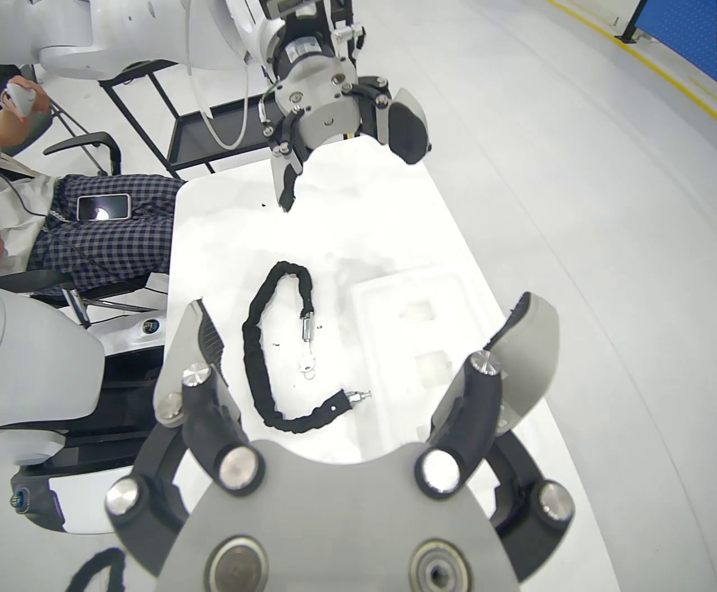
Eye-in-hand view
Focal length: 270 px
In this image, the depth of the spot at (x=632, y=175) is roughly 48.8 inches.
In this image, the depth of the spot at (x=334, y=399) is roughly 16.0 inches.
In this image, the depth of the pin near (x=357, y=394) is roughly 16.5 inches.
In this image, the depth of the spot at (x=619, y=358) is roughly 35.6 inches.
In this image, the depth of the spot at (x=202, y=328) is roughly 3.9 inches.
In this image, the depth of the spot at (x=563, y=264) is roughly 42.4 inches.
